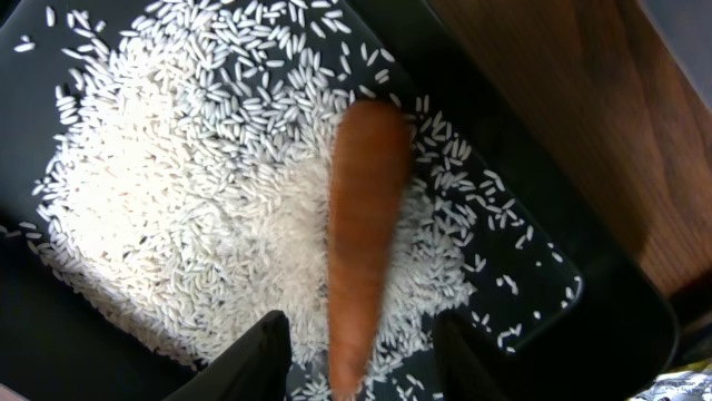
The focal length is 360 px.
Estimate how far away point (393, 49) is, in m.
0.136
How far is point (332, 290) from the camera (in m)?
0.143
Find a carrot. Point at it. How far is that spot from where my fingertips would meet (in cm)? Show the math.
Where the fingertips would meet: at (355, 329), depth ≈ 9.5 cm
Carrot: at (372, 148), depth ≈ 12.2 cm
Ahead = object depth - fingertip depth = 12.2 - 9.5 = 2.7 cm
Right of the fingertips ≈ 0.5 cm
Down from the fingertips ≈ -5.2 cm
Straight-line distance = sqrt(ahead^2 + right^2 + down^2) = sqrt(2.7^2 + 0.5^2 + (-5.2)^2) = 5.9 cm
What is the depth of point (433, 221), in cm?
15.5
